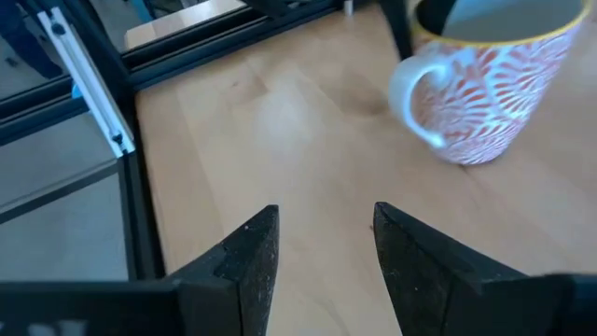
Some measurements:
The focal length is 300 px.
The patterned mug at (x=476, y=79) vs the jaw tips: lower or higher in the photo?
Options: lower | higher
higher
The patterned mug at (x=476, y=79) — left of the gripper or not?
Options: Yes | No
No
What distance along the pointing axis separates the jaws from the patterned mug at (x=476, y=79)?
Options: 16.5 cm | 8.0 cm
8.0 cm
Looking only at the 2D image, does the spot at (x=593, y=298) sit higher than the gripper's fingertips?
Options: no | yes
no
